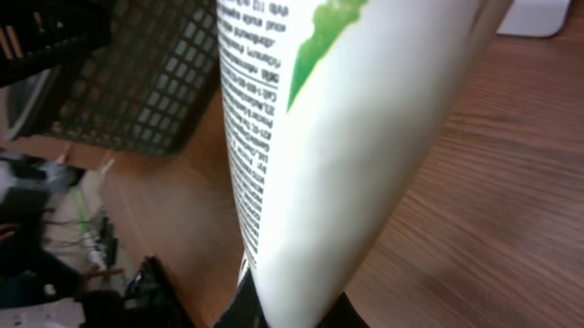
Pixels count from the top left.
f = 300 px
Say which is more distant from the camera: the spot at pixel (148, 144) or the spot at pixel (294, 226).
spot at pixel (148, 144)
how far is the spot at pixel (535, 173) from the spot at pixel (412, 214) in real life
[centimetres] Just the number.
12.4
Distance from the spot at pixel (148, 144) to the spot at pixel (178, 251) in centimetres? Just the number.
22.2
Kindly provide the distance between the spot at pixel (476, 236) and the spot at pixel (294, 226). [centimetres] Just the number.
31.2
The spot at pixel (178, 251) is how far from the camera in centimetres? Just the number.
57.8
How far is the spot at pixel (578, 137) from where the picture was taken in centimetres? Just the number.
28.0
What is the distance between the camera and the spot at pixel (412, 214) in centimetres? Just the number.
34.6
